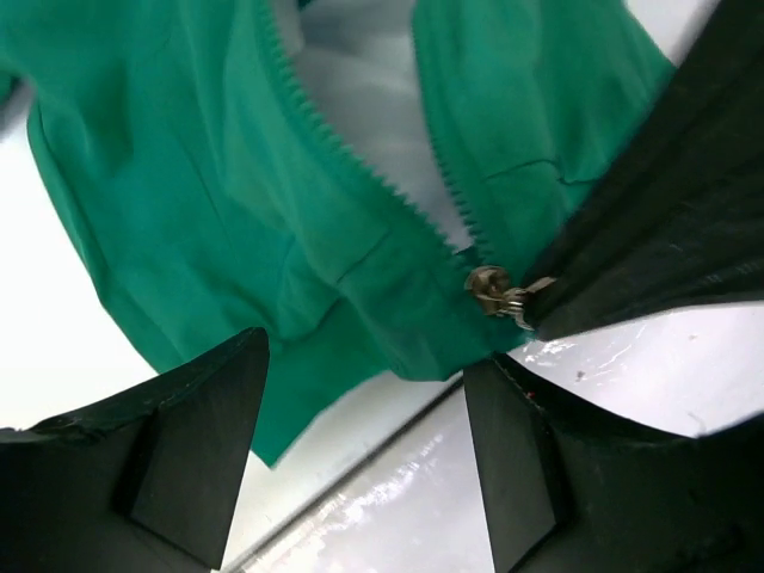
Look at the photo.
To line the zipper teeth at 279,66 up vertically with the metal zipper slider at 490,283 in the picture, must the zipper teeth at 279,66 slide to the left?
no
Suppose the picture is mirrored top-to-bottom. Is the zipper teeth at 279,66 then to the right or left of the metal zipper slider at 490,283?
left
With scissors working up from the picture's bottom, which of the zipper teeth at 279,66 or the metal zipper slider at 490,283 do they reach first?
the metal zipper slider
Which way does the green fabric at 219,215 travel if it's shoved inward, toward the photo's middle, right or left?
right
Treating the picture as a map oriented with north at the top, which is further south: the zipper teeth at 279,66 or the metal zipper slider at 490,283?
the metal zipper slider
